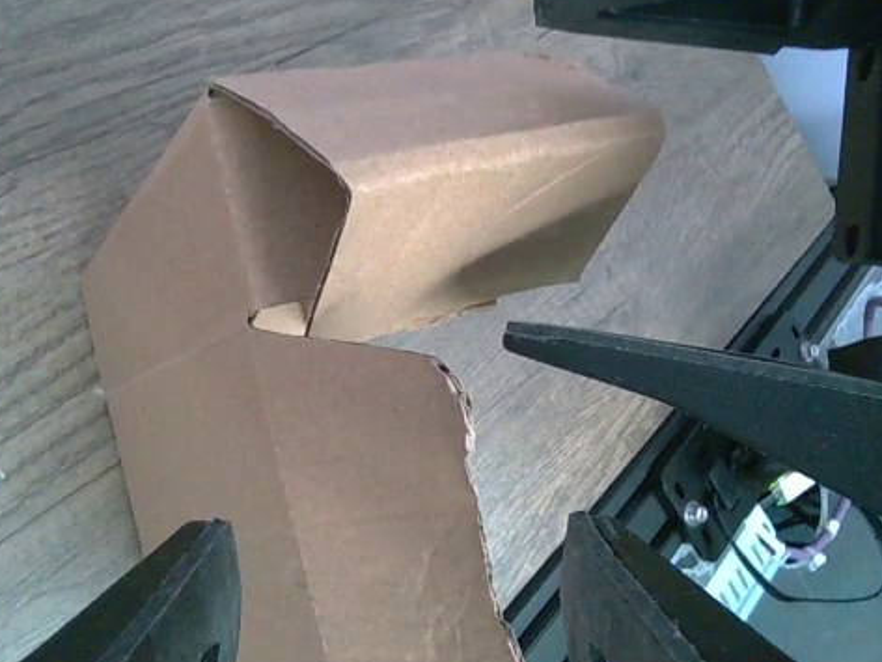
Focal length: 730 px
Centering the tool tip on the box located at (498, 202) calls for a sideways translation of 2.0 cm to the right.
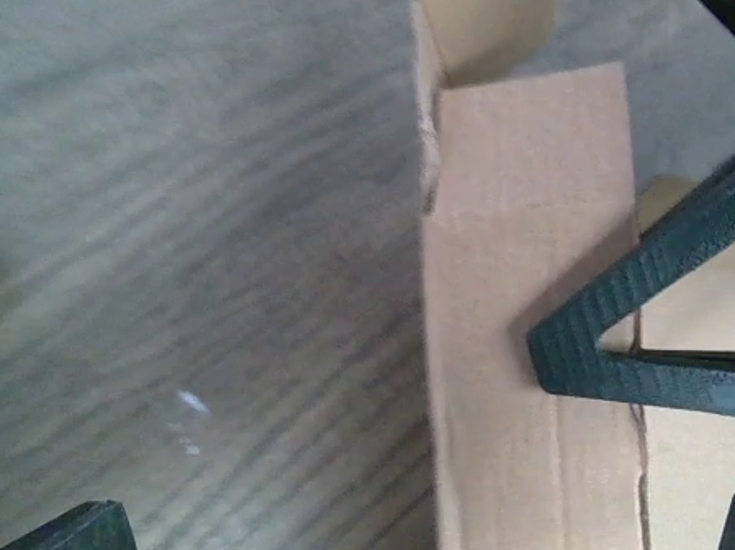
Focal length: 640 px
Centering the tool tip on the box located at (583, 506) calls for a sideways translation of 3.4 cm to the right.
